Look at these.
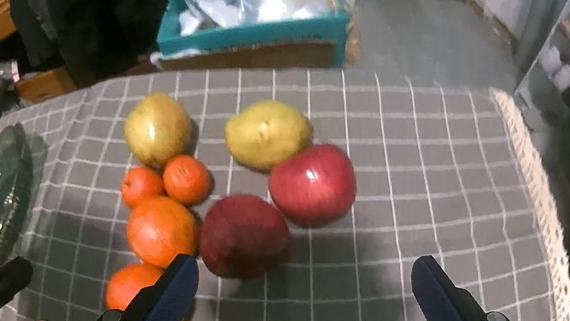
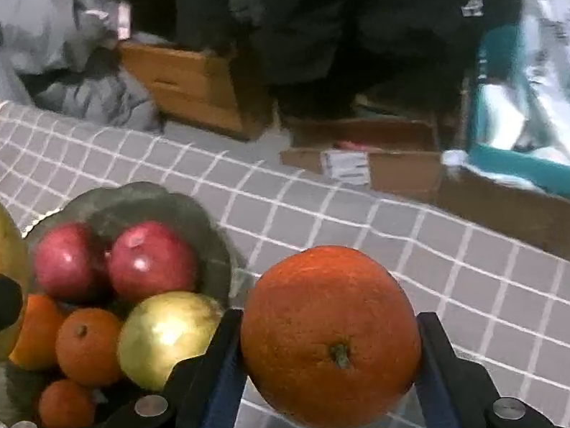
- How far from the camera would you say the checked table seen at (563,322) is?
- Depth: 301 mm.
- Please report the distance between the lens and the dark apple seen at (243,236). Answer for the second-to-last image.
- The camera is 188 mm from the dark apple seen at (243,236).
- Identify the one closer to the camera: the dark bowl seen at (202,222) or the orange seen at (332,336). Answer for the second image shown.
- The orange is closer to the camera.
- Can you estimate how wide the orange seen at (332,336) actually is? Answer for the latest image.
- Looks like 40 mm.
